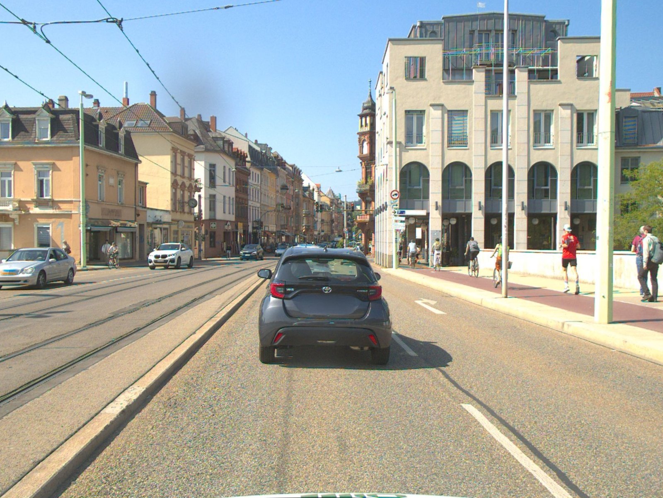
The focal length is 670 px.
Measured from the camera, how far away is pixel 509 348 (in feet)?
34.1

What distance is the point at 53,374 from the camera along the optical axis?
756 centimetres

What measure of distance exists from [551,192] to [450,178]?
689 centimetres

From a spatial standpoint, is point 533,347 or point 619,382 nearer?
point 619,382

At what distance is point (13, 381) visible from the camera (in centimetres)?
715

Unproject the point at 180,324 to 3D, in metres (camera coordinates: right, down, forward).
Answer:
(-2.74, 1.30, 12.07)

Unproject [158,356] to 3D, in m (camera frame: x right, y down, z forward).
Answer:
(-2.23, 1.32, 8.55)

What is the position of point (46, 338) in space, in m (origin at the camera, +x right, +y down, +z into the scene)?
(-4.48, 1.34, 10.43)

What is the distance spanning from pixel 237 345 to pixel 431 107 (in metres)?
37.0

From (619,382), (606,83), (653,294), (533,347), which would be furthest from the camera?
(653,294)

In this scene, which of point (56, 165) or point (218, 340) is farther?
point (56, 165)

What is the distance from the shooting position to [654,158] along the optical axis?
45.8m

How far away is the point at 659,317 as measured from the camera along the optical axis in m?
12.8

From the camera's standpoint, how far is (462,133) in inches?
1777

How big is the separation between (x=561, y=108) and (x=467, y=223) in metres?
10.2

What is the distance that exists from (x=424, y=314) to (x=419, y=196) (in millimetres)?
30532

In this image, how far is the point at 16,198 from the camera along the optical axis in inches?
1846

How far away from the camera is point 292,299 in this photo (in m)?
8.26

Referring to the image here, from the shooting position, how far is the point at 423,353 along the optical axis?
9.80 metres

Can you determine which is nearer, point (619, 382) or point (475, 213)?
point (619, 382)

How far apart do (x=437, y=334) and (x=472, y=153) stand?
34833 mm

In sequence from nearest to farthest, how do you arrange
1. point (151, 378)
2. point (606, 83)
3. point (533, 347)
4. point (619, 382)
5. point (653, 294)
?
point (151, 378) < point (619, 382) < point (533, 347) < point (606, 83) < point (653, 294)

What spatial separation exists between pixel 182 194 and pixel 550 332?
61.6 m
